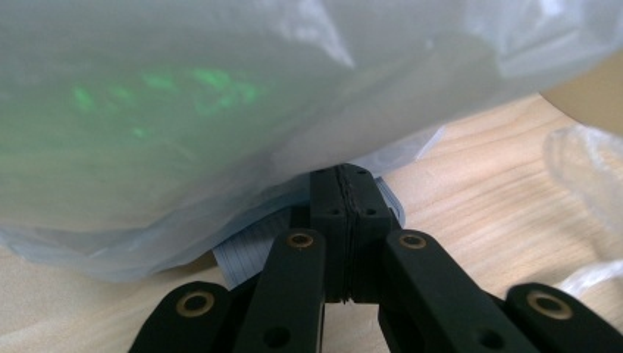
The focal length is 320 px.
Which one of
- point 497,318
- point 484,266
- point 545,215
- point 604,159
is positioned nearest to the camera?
point 497,318

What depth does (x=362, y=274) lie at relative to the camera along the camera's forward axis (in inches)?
3.03

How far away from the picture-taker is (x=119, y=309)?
11.0 centimetres

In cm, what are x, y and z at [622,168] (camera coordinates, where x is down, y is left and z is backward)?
(-0.5, -17.0, -17.4)

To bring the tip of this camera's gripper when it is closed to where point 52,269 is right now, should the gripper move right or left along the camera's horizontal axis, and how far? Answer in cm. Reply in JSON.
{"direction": "left", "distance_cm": 10.5}

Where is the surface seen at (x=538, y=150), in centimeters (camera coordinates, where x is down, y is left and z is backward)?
(-1.5, -13.0, -18.2)

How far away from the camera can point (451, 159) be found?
0.560 feet

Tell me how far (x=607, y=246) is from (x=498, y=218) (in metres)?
0.05

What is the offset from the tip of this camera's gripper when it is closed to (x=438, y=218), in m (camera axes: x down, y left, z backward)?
(0.012, -0.049, -0.033)

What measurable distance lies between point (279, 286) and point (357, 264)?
2.7 cm

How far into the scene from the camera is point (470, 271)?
0.434 ft

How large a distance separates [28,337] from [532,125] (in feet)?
0.85

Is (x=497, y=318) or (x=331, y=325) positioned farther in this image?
(x=331, y=325)

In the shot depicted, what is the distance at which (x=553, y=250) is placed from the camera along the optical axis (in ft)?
0.47

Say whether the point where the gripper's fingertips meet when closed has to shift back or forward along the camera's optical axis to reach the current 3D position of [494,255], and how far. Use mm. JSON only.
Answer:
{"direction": "forward", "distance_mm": 25}

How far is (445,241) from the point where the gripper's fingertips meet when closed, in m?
0.06

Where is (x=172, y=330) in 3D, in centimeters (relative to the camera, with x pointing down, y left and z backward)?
(2.4, 2.2, -5.1)

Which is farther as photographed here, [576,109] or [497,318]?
[576,109]

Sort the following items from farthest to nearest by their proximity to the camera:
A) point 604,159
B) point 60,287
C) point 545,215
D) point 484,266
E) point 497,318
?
1. point 604,159
2. point 545,215
3. point 484,266
4. point 60,287
5. point 497,318

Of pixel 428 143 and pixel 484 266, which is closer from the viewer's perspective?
pixel 484 266

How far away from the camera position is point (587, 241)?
147mm

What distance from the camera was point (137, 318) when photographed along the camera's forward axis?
0.358 ft

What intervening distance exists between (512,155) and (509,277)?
7.6 centimetres

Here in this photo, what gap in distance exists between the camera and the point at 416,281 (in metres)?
0.06

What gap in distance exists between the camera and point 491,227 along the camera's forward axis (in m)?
0.15

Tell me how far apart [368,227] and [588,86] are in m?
0.21

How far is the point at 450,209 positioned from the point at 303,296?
11.9cm
